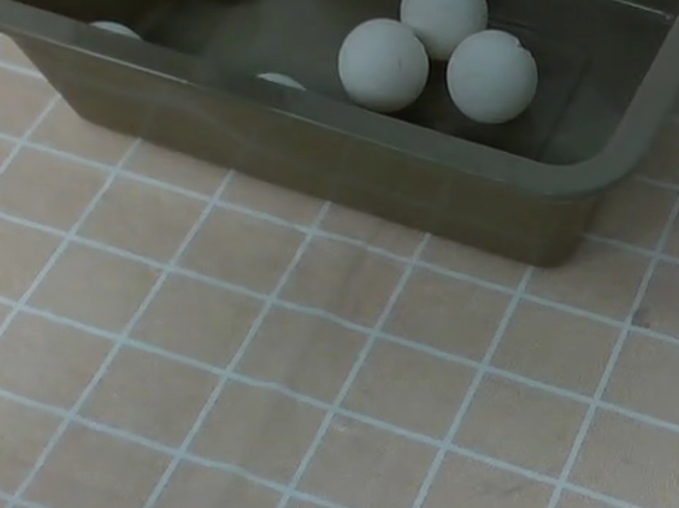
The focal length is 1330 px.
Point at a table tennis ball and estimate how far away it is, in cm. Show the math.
Pixel: (491, 64)
Opposite edges: (491, 31), (491, 122)
Size in the image = 122 - 31 = 91 px
True size: about 3.9 cm
Distance from the camera = focal length * true size / size in the image = 1330 * 3.9 / 91 = 57.0 cm
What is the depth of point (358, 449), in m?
0.52
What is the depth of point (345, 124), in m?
0.48
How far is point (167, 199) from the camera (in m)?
0.58
